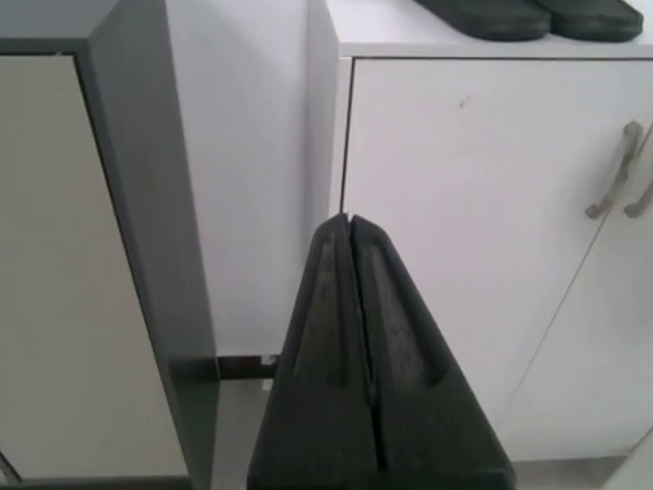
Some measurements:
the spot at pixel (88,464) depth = 51.5 cm
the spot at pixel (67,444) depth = 48.6 cm
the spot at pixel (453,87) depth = 25.6 cm
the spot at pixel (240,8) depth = 43.2 cm
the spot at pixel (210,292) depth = 66.0 cm
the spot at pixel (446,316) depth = 41.0 cm
